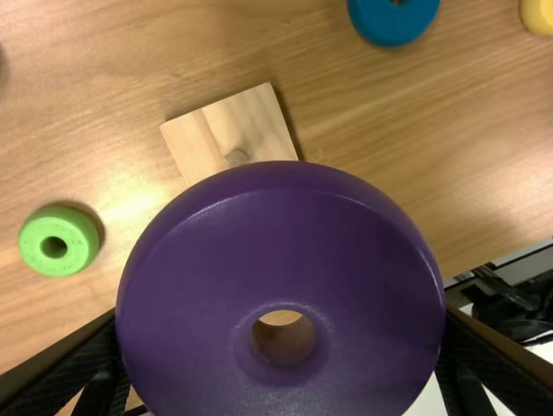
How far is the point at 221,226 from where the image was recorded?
0.069 meters

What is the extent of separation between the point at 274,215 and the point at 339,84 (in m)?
0.229

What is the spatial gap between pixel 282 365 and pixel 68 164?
0.242 m

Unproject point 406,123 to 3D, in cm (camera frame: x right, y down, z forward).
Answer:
(10.7, -7.0, 28.9)

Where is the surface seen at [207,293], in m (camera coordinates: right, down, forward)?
(-0.014, 0.018, 0.074)

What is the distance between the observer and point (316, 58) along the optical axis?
263mm

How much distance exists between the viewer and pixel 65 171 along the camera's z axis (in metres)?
0.259

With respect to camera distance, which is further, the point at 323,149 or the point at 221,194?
the point at 323,149

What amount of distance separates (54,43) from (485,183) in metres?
0.360

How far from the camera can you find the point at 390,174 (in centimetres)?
30.1

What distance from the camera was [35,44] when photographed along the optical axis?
0.762 ft

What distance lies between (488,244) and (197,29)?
0.321 metres

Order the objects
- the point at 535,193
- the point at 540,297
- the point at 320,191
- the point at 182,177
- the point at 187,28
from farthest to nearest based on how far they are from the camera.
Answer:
1. the point at 540,297
2. the point at 535,193
3. the point at 182,177
4. the point at 187,28
5. the point at 320,191

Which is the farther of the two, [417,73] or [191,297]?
[417,73]

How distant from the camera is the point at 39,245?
0.832ft

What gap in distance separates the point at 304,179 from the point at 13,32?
260mm

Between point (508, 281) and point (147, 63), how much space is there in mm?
403

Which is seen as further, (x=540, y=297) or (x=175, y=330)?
(x=540, y=297)

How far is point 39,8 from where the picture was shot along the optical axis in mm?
227

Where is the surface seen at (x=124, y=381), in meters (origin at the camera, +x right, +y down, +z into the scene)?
(-0.033, 0.038, 0.077)

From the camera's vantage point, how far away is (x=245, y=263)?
72mm

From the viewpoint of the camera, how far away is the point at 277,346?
9.1cm

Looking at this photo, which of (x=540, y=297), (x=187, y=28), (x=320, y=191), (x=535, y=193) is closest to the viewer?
(x=320, y=191)
